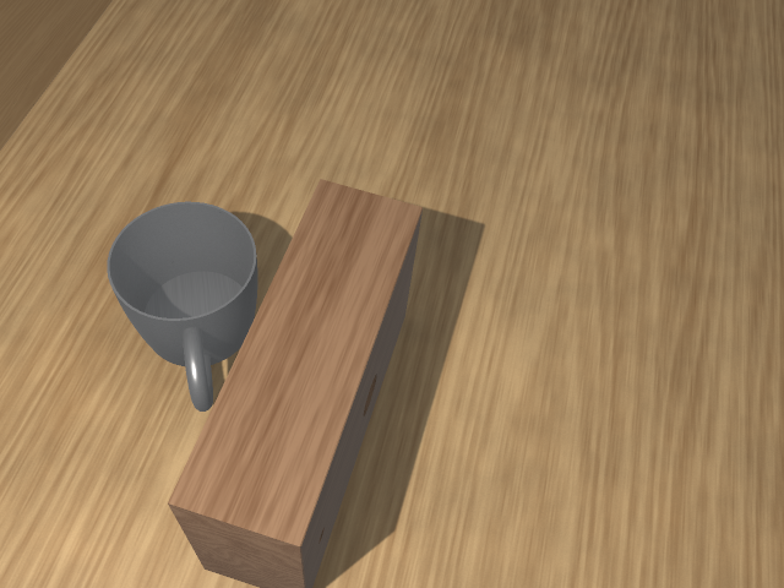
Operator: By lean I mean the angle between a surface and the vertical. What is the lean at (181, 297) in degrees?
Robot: 90 deg
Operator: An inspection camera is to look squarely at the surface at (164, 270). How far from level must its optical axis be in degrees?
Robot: 9 deg
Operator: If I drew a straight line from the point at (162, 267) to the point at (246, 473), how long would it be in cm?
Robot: 19.9 cm
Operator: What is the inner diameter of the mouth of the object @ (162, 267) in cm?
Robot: 7.7 cm
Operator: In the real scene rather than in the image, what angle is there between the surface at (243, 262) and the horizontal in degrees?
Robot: 84 deg
